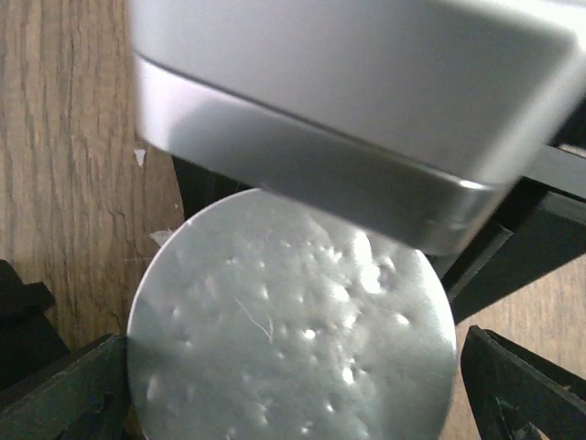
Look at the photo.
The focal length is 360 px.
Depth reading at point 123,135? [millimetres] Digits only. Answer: 160
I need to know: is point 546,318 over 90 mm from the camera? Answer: Yes
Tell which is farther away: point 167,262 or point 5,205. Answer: point 5,205
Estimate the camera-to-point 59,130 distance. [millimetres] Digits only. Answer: 162
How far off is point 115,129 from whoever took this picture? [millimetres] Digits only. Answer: 161
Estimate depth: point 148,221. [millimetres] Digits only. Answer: 159
